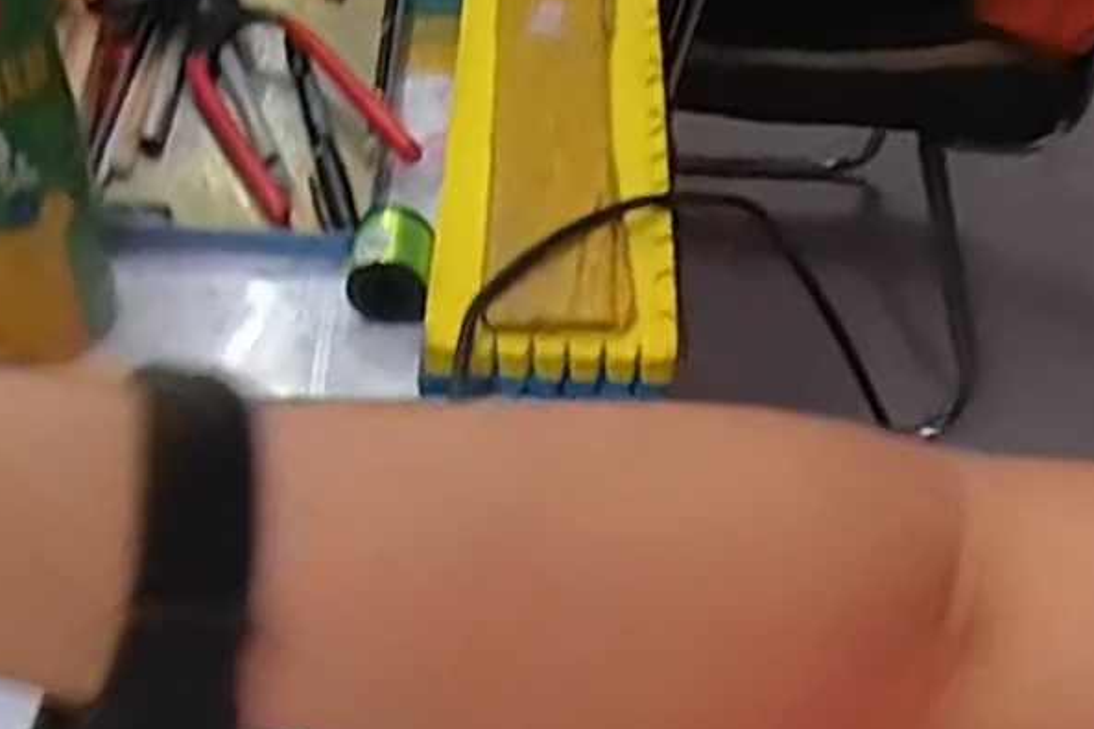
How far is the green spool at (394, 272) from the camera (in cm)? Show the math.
Opposite edges: (389, 203), (389, 325)
Physical size ≈ 4.0 cm
Size in the image = 325 - 203 = 122 px
Focal length ≈ 1280 px
Distance = focal length * physical size / size in the image = 1280 * 4.0 / 122 = 42.0 cm
